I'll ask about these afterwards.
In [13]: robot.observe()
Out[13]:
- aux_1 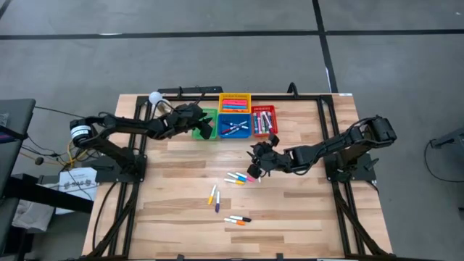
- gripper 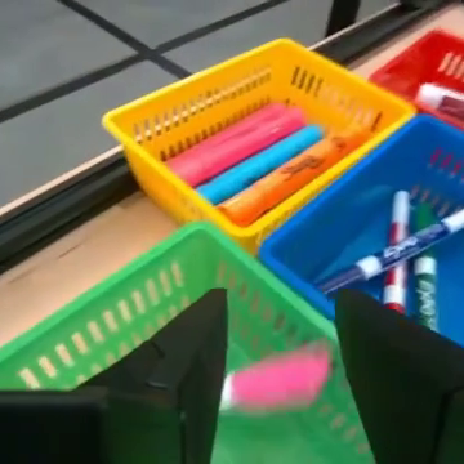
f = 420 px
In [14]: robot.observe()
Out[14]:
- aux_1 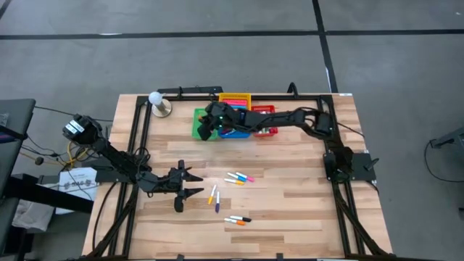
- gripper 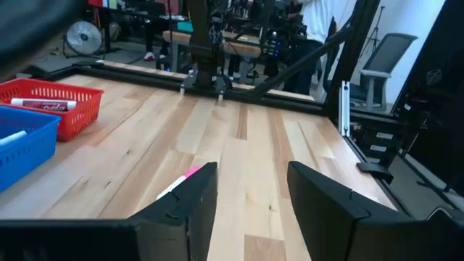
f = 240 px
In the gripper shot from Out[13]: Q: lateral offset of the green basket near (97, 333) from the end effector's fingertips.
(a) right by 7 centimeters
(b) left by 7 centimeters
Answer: (b)
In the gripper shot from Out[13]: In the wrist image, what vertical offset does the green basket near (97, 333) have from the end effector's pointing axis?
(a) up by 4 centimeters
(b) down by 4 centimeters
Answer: (b)
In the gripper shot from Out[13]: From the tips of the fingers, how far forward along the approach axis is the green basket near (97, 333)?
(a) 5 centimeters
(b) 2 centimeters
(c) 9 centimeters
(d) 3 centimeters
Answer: (a)
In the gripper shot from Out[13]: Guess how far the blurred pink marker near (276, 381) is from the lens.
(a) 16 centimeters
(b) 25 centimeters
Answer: (a)
